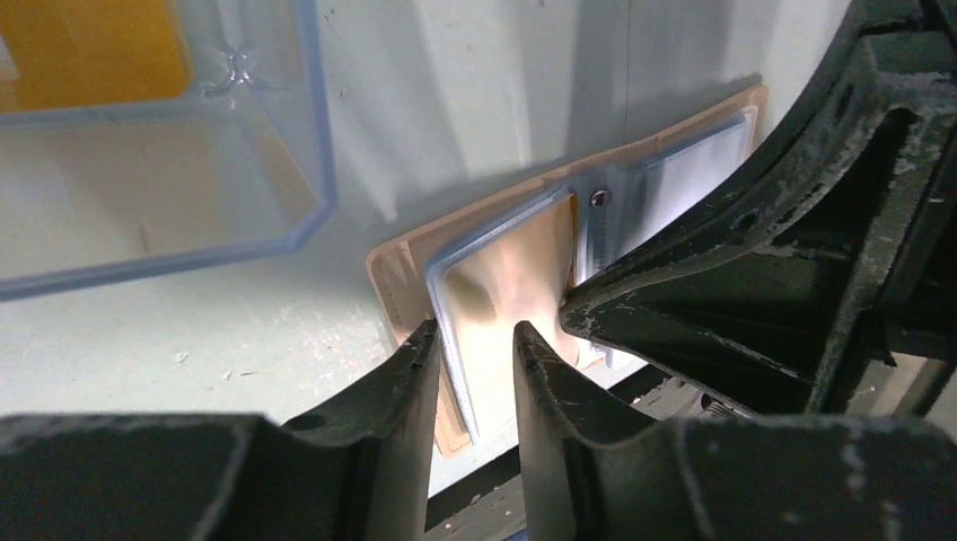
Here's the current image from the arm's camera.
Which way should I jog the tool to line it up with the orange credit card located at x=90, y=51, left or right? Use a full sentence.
Relative to the end effector, the orange credit card located at x=90, y=51 falls on the left.
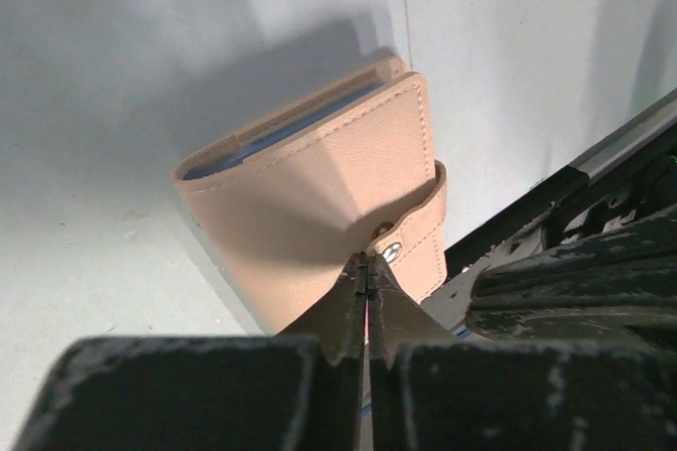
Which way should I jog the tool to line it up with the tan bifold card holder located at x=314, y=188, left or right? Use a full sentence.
Relative to the end effector, the tan bifold card holder located at x=314, y=188 falls on the left.
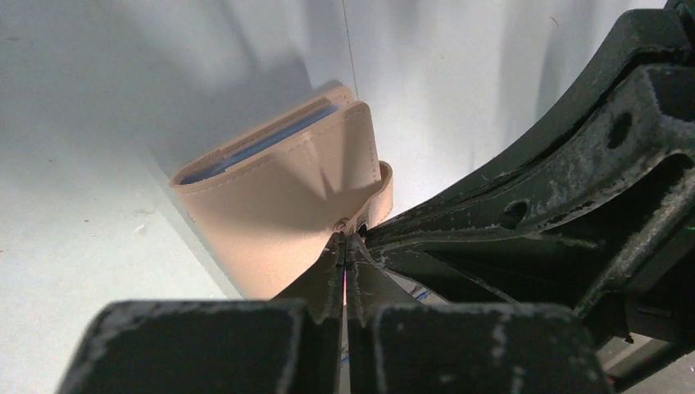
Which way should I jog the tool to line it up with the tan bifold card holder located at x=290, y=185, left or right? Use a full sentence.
Relative to the end effector, the tan bifold card holder located at x=290, y=185 falls on the left.
